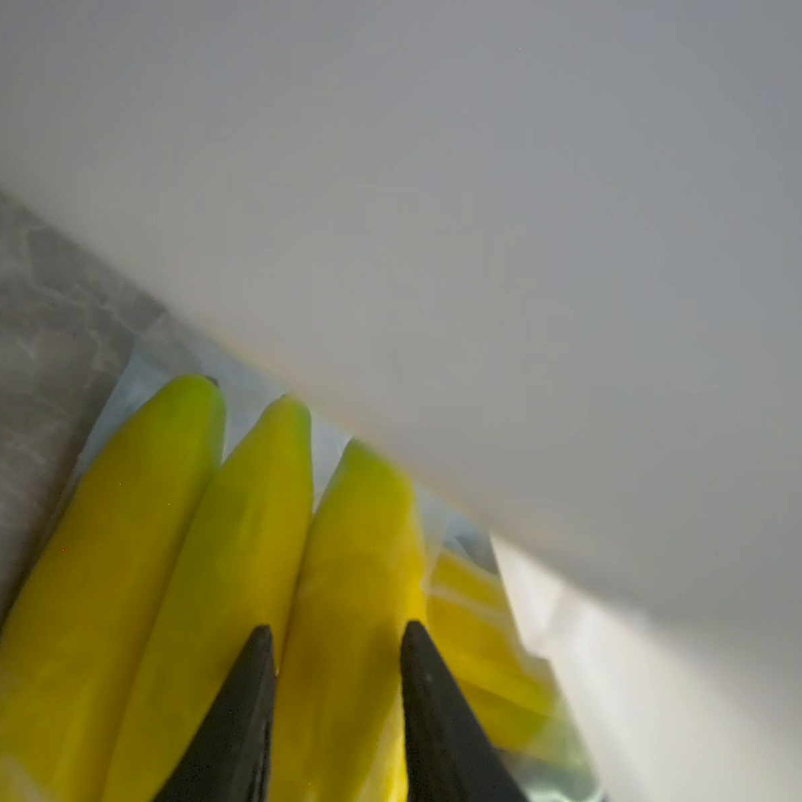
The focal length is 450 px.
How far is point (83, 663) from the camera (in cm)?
9.4
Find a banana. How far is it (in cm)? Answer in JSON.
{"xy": [76, 630], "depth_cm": 9.7}
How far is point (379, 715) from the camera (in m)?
0.094
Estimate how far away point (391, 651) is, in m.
0.101
